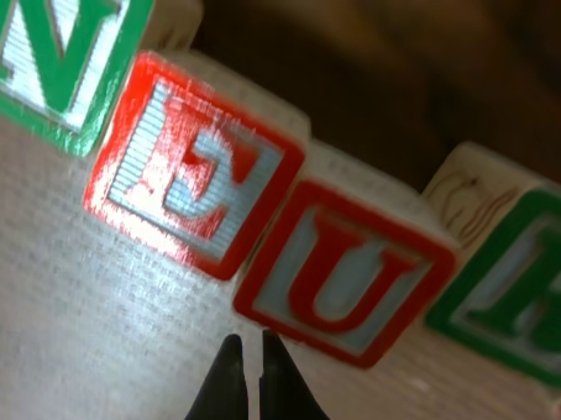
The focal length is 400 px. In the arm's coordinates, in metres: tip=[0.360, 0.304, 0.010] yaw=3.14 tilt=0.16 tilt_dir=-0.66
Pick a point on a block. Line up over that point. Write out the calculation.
Block: at (536, 304)
Going straight down, the gripper lands at: (248, 324)
Offset right in the image ≈ 0.051 m
Offset up in the image ≈ 0.030 m
Image right, in the arm's axes = (cos(yaw), sin(yaw)) = (cos(3.14), sin(3.14)) = (-1.000, 0.002)
Image up, in the arm's axes = (-sin(yaw), cos(yaw)) = (-0.002, -1.000)
Move = offset right × image right + offset up × image up = 0.051 × (-1.000, 0.002) + 0.030 × (-0.002, -1.000) = (-0.051, -0.030) m
Target = tip + move = (0.360, 0.304) + (-0.051, -0.030) = (0.309, 0.274) m
Length of the move = √((-0.051)² + (-0.030)²) = 0.059 m
Lined up already (within 0.02 m)? 0.059 ≥ 0.02, so no
